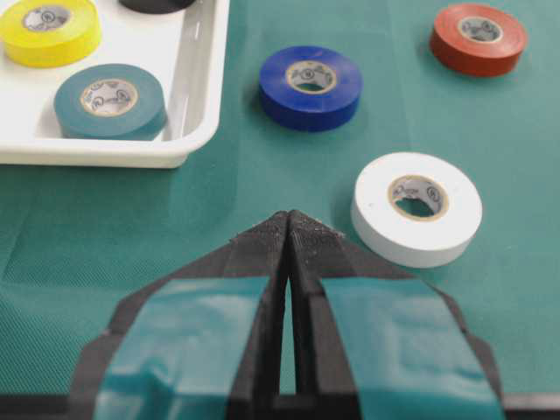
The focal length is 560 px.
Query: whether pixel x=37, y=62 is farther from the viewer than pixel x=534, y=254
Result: yep
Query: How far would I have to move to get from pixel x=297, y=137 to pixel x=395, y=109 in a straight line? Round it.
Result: Best guess: 0.07 m.
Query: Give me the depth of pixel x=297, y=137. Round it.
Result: It's roughly 0.35 m from the lens.
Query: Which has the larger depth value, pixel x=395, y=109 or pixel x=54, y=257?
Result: Pixel x=395, y=109, I'd say.
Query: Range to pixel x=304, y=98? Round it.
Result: The camera is 0.35 m from pixel x=304, y=98.
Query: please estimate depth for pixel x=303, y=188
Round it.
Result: Roughly 0.32 m.
